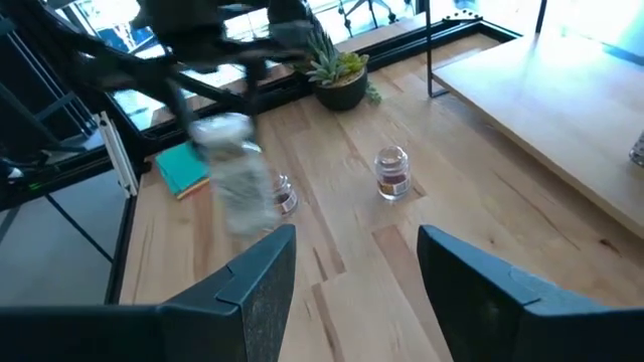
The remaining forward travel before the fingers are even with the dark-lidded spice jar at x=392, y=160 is 0.27 metres.
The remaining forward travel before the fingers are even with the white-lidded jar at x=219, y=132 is 0.18 metres.
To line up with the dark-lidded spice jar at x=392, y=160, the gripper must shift right.
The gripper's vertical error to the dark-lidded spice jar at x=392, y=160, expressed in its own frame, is 0.05 metres down.
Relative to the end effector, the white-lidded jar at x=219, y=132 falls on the left.
